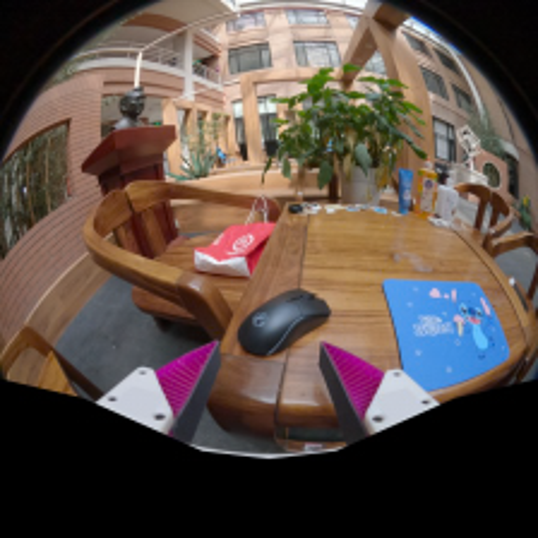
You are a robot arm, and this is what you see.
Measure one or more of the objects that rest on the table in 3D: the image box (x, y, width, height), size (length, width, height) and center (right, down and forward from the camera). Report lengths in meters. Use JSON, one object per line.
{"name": "black computer mouse", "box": [238, 288, 93, 67], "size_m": [0.111, 0.052, 0.034], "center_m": [0.019, 0.065, 0.248]}

